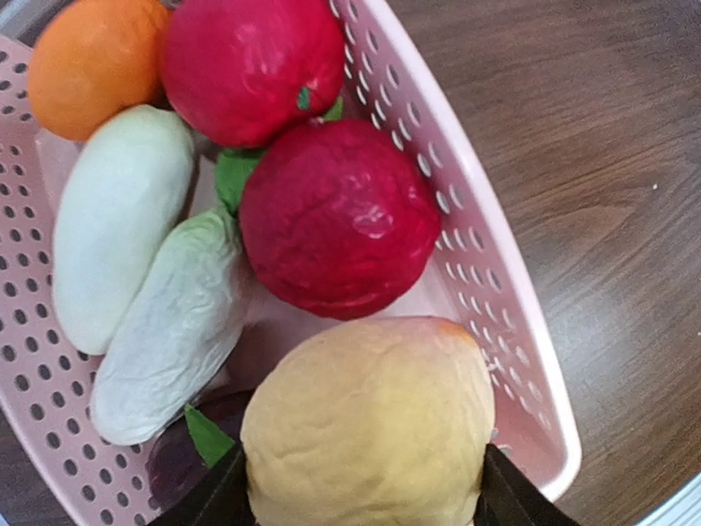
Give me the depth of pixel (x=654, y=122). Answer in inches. 7.0 in
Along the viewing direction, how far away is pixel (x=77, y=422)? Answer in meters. 0.133 m
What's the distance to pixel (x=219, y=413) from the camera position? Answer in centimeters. 14.0 cm
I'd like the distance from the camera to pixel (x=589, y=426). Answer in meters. 0.195 m
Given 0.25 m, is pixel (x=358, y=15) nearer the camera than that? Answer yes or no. yes
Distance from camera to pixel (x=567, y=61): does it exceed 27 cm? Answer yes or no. no
